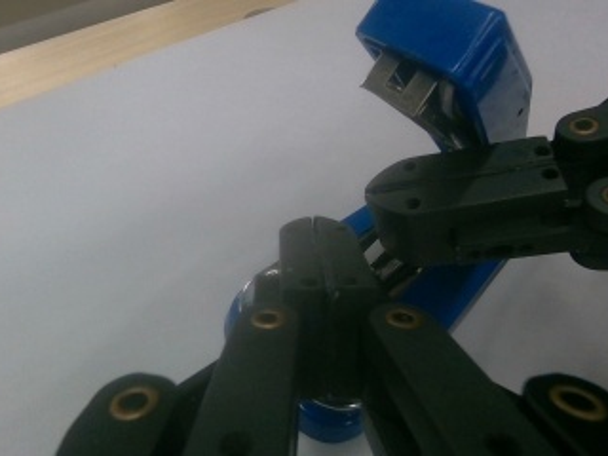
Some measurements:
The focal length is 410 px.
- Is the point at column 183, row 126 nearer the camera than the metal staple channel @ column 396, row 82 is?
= Nope.
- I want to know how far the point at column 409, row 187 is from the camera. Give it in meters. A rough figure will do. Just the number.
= 0.10
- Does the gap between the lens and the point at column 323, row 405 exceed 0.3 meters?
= Nope.
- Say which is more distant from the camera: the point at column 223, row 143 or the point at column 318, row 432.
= point at column 223, row 143
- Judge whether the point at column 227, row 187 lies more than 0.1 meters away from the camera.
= Yep.
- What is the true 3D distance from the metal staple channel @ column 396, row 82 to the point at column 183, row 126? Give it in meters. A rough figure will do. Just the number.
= 0.14
